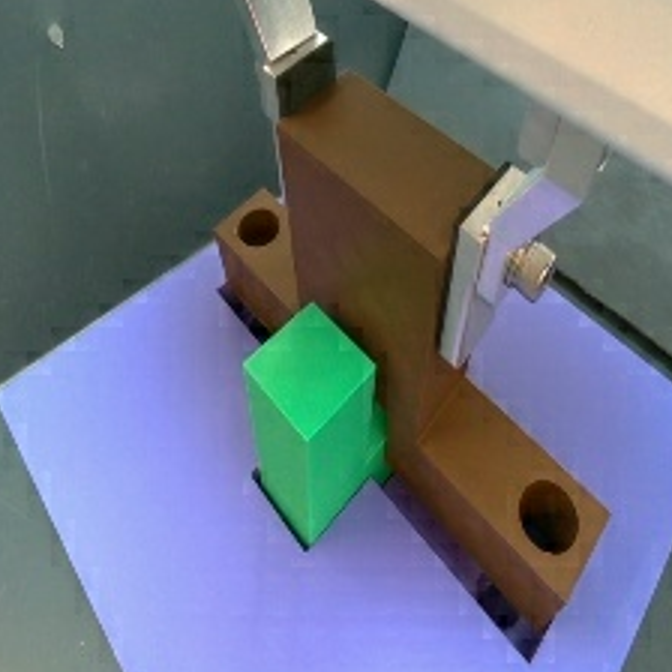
A gripper closing on the block at pixel x=310, y=388 needs an opening of about 4 cm.
